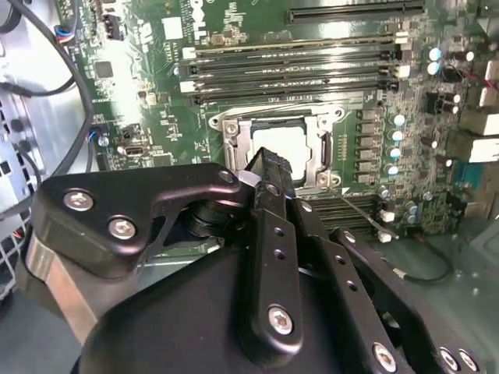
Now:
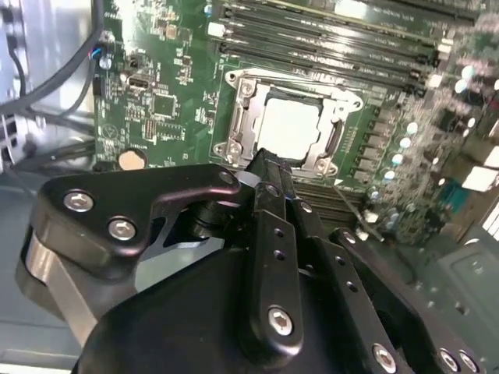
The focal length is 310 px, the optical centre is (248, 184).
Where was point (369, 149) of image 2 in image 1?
[364, 152]
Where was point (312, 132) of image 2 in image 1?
[303, 151]
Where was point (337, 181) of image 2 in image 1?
[343, 190]
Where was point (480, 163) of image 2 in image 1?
[479, 135]
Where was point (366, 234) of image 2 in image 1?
[388, 235]
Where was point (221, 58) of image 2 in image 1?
[200, 109]
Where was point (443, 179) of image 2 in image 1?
[449, 160]
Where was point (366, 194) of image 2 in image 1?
[377, 195]
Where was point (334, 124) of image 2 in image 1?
[322, 137]
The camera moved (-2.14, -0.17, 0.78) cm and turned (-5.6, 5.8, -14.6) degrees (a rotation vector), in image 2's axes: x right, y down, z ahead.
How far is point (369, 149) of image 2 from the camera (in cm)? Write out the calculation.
Match in image 1: (364, 152)
Lens distortion: small
Without the rotation = (364, 152) rotated by (5.6, -5.8, 14.6) degrees = (339, 149)
Disparity in x = 339 − 369 = -30 px
Pixels from centre = 339 − 248 = 91 px
Depth = (focal length × move right − pixels from centre × move ahead) / disparity = (310 × (-2.14) − 91 × 0.78) / (-30) = (-663.4 − 70.98) / (-30) = -734.38 / (-30) = 24.5 cm
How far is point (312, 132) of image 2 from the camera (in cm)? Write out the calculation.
Match in image 1: (303, 151)
Lens distortion: small
Without the rotation = (303, 151) rotated by (5.6, -5.8, 14.6) degrees = (282, 132)
Disparity in x = 282 − 312 = -30 px
Pixels from centre = 282 − 248 = 34 px
Depth = (focal length × move right − pixels from centre × move ahead) / disparity = (310 × (-2.14) − 34 × 0.78) / (-30) = (-663.4 − 26.52) / (-30) = -689.92 / (-30) = 23.0 cm
